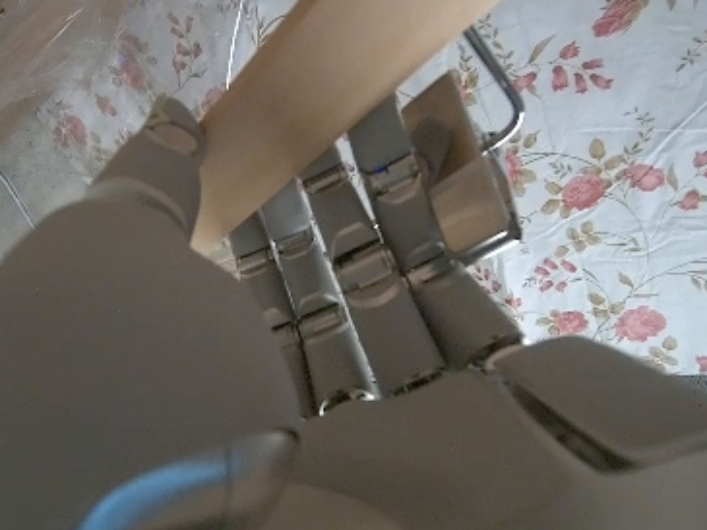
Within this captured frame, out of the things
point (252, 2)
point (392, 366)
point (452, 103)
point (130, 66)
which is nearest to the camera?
point (392, 366)

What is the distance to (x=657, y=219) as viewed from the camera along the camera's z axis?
0.648m

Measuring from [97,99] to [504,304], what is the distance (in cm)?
88.9

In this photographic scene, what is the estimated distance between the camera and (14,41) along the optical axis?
0.482 metres

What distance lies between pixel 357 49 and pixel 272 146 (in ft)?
0.101

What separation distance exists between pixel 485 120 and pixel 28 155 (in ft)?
3.308

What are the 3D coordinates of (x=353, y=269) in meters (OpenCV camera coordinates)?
(-0.001, 0.001, 0.121)

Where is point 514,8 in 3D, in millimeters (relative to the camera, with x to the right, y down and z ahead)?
(182, -275, 563)

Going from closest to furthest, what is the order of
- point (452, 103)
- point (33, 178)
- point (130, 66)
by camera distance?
point (452, 103), point (130, 66), point (33, 178)

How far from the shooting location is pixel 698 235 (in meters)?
0.643

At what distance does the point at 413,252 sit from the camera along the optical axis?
0.119 meters

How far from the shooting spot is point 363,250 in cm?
12.3

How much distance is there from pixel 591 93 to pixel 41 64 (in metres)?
0.770

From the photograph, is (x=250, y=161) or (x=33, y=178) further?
(x=33, y=178)

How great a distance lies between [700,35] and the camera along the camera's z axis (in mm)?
531

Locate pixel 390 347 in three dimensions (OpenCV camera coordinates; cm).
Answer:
(0.9, 1.9, 11.1)

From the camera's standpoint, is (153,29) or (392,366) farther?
(153,29)

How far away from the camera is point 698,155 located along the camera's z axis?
1.946 feet

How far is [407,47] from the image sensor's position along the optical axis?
4.24 inches

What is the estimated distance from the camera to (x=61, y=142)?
3.161ft

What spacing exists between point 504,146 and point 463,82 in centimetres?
10.1

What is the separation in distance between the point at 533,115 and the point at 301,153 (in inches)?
22.76

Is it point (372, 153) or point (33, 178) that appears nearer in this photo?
point (372, 153)
